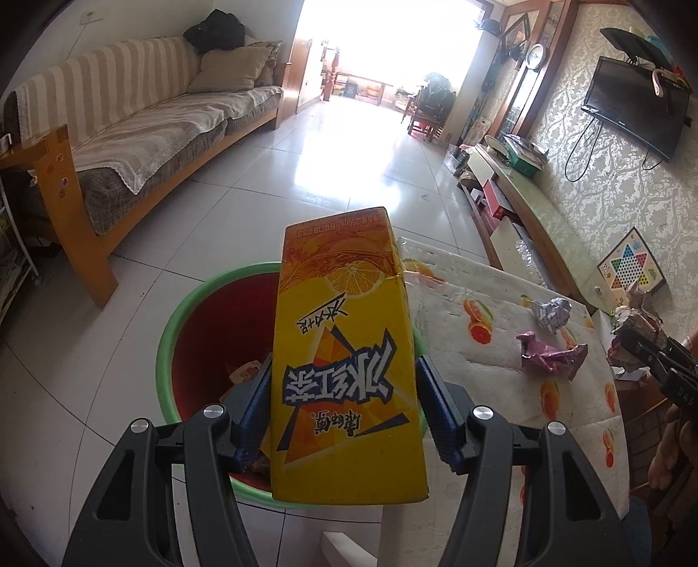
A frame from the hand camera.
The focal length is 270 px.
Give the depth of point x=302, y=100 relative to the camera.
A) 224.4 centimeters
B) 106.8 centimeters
A) 224.4 centimeters
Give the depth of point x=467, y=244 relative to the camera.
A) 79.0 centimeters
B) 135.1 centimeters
B) 135.1 centimeters
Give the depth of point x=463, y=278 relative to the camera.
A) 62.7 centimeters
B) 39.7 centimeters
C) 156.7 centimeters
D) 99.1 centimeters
B) 39.7 centimeters
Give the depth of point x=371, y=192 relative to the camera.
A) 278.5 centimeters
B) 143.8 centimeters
B) 143.8 centimeters
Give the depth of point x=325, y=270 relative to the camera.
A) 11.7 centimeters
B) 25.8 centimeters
A) 11.7 centimeters
